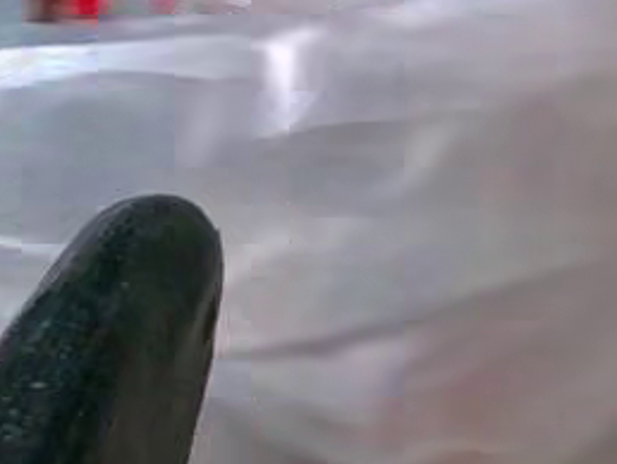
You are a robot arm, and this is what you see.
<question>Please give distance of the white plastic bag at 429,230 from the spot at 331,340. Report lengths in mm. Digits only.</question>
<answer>25</answer>
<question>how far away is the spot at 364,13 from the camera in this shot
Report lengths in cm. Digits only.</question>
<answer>12.2</answer>
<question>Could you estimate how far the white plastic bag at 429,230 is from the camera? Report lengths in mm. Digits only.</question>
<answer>114</answer>
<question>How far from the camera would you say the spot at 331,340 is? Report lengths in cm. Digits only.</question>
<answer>13.0</answer>
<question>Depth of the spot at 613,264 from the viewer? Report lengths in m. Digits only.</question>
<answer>0.119</answer>
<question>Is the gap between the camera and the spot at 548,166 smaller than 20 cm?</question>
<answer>Yes</answer>
